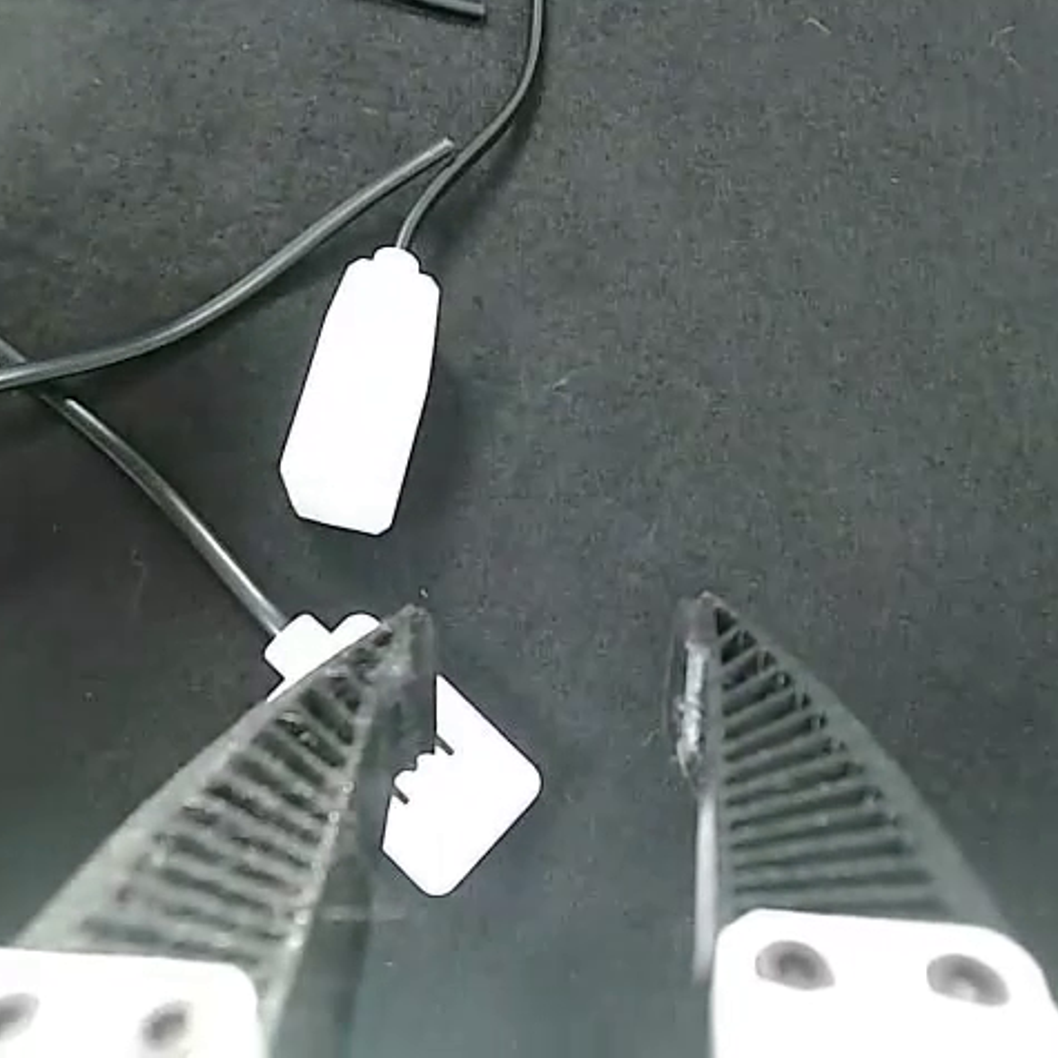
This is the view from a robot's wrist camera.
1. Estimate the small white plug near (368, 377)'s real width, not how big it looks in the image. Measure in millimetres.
23 millimetres
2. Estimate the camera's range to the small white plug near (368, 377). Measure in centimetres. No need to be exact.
19 centimetres
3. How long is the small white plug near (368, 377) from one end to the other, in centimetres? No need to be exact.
6 centimetres
